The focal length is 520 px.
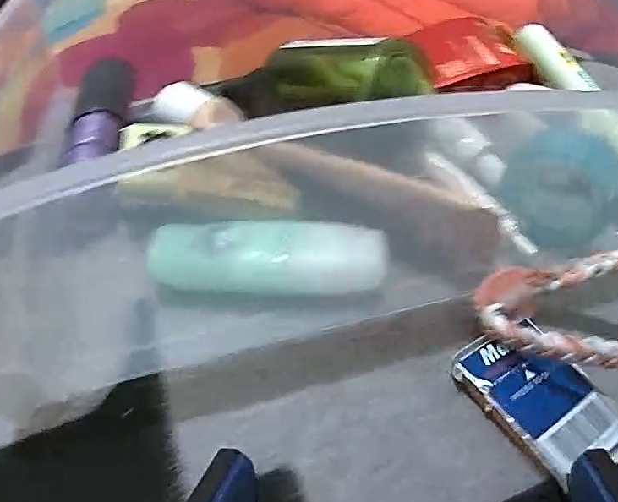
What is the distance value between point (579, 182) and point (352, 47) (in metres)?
0.082

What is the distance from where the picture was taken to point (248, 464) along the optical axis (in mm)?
108

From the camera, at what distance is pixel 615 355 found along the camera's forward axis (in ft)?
0.375

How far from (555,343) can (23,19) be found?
0.731 feet

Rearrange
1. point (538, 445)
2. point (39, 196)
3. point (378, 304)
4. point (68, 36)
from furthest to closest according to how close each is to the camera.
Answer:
point (68, 36)
point (378, 304)
point (538, 445)
point (39, 196)

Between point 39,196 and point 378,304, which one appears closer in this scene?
point 39,196

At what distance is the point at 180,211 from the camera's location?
9.9 cm

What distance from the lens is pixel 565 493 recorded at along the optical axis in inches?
4.29

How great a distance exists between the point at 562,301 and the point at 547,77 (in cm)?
10.7

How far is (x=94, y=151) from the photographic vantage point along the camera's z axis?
181 mm

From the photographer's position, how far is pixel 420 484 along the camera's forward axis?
11.6 centimetres

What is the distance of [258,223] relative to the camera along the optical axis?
107 mm

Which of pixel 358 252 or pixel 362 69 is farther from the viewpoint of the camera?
pixel 362 69

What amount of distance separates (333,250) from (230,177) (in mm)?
34

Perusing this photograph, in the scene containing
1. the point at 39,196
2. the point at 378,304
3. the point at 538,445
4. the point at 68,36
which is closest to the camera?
the point at 39,196

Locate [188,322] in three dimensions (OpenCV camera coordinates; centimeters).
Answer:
(-3.0, 1.7, 12.6)

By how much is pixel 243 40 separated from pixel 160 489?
19.2 cm

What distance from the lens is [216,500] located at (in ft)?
0.300

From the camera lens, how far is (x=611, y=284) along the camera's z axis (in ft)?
0.506

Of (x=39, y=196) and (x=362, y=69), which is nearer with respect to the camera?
(x=39, y=196)

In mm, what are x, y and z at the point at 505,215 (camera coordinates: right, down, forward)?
(50, -10, 126)

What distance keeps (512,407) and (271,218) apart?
0.251 feet

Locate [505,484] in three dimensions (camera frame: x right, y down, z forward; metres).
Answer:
(0.048, 0.058, 0.113)
